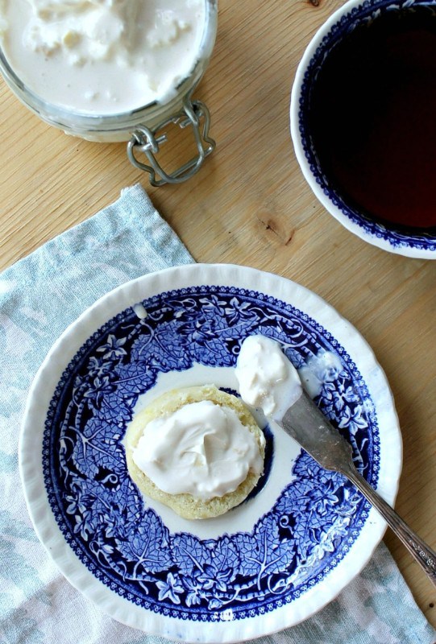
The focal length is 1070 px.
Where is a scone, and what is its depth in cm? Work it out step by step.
Position in the image: (196, 451)
Opposite edges: (125, 439), (262, 462)
Size in pixels = sqrt((262 - 125)^2 + (462 - 439)^2) = 139 px
Real size ≈ 5.4 cm
Distance = focal length * real size / size in pixels = 1070 * 5.4 / 139 = 41.6 cm
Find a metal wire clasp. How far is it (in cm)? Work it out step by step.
Position in the image: (155, 141)
Opposite edges: (140, 169), (209, 115)
Size in pixels = sqrt((209 - 140)^2 + (169 - 115)^2) = 88 px
Real size ≈ 3.3 cm
Distance = focal length * real size / size in pixels = 1070 * 3.3 / 88 = 40.1 cm
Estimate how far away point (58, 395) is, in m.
0.421
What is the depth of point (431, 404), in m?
0.428
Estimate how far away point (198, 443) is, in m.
0.415
